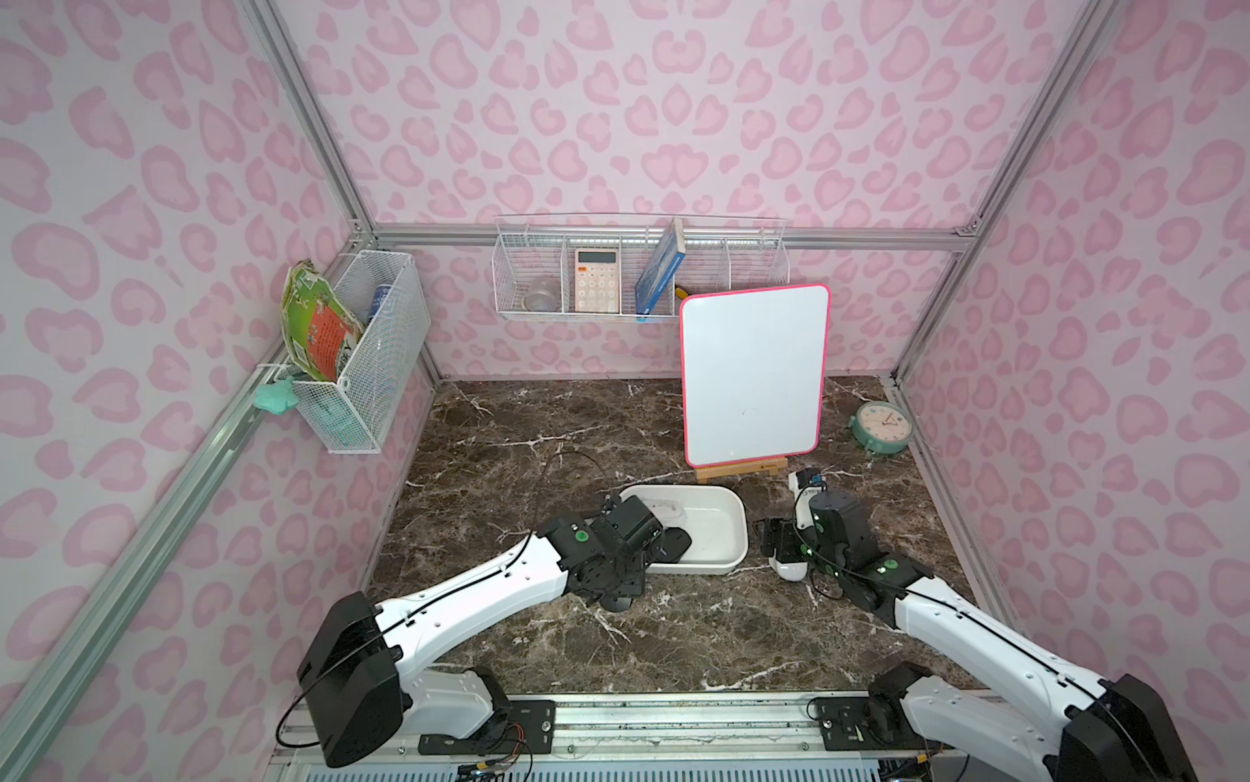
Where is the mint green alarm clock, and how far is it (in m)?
(879, 427), 1.090 m
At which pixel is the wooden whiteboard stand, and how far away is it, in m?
(760, 466), 0.998 m
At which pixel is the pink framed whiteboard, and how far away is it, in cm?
(754, 362), 90.6 cm
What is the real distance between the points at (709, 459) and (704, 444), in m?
0.048
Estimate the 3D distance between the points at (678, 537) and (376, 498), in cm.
63.6
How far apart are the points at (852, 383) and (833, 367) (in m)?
0.072
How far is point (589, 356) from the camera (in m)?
1.229
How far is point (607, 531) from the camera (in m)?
0.613
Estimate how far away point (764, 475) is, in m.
1.047
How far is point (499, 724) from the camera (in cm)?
64.9
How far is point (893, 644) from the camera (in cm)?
82.7
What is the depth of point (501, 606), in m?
0.482
